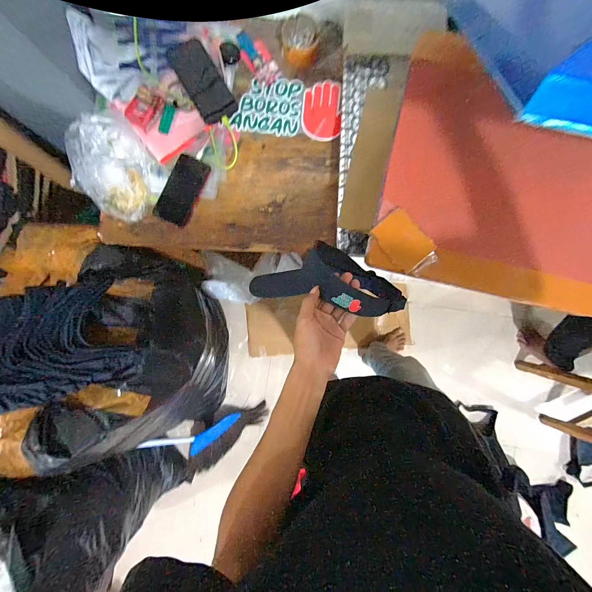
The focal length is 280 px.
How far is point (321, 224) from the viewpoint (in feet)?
2.112

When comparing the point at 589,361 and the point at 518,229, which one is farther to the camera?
the point at 589,361

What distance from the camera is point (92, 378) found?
0.567m

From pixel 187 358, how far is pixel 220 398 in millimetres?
602

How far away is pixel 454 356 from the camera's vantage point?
4.332 feet

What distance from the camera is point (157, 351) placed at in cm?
67.9

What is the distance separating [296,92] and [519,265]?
583mm

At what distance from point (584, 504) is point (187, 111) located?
2238 mm

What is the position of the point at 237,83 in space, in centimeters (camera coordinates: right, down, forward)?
(-13.5, -48.9, 64.9)

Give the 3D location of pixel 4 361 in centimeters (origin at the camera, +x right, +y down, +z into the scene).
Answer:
(-50.6, 11.4, 49.1)

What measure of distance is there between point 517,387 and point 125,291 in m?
1.672

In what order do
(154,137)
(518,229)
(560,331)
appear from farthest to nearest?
(560,331), (154,137), (518,229)

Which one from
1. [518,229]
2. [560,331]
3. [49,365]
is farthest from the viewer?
[560,331]

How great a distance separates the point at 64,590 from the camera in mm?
608

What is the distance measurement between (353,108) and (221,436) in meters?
1.354

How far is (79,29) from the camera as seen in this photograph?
58.2 cm

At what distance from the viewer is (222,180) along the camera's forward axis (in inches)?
24.93

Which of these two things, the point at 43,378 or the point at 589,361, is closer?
the point at 43,378

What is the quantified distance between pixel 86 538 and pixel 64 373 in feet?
1.524

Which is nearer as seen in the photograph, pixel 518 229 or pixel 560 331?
pixel 518 229

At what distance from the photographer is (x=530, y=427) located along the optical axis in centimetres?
134.6

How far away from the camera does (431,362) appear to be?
4.347 feet

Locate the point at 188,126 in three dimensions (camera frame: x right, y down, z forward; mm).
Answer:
(-240, -380, 634)
